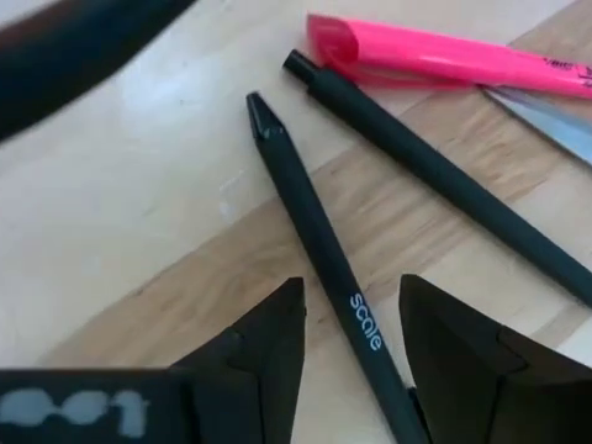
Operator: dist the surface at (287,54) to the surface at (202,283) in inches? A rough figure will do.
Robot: 3 in
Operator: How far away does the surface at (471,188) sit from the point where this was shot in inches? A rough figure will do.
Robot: 5 in
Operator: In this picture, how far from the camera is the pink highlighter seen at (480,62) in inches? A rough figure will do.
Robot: 5 in
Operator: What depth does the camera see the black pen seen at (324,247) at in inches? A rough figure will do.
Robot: 5 in
